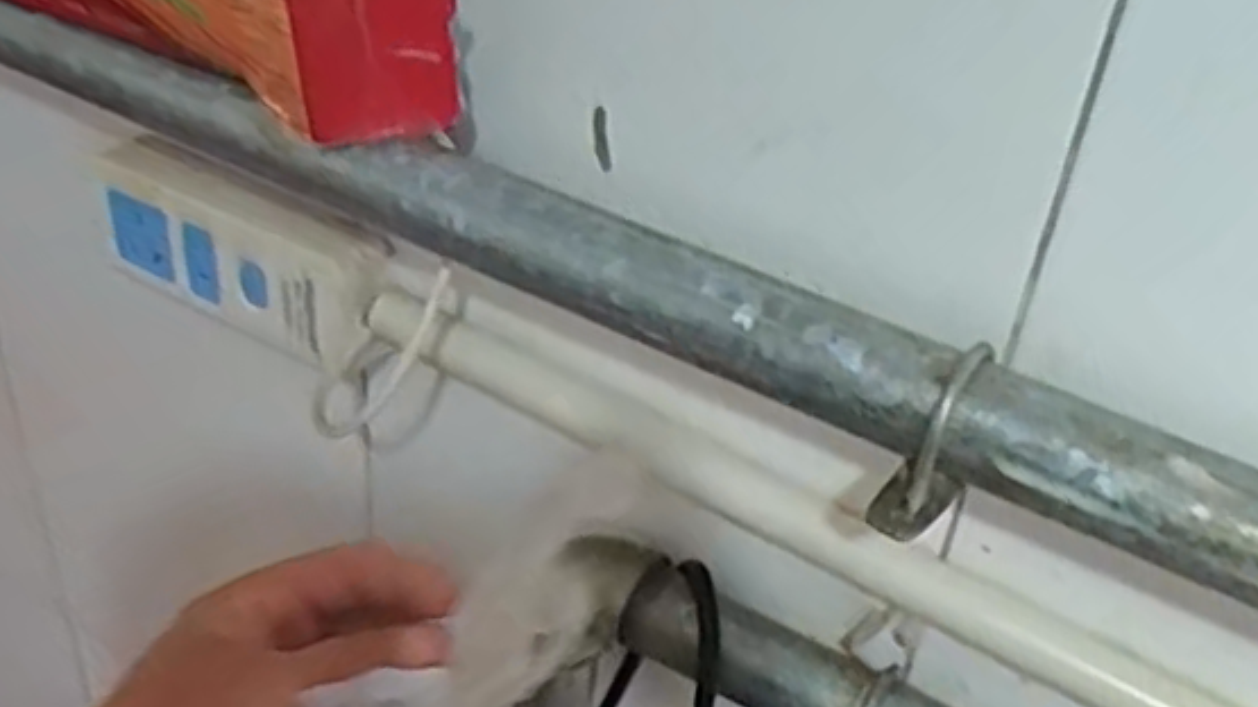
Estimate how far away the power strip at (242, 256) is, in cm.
50.9
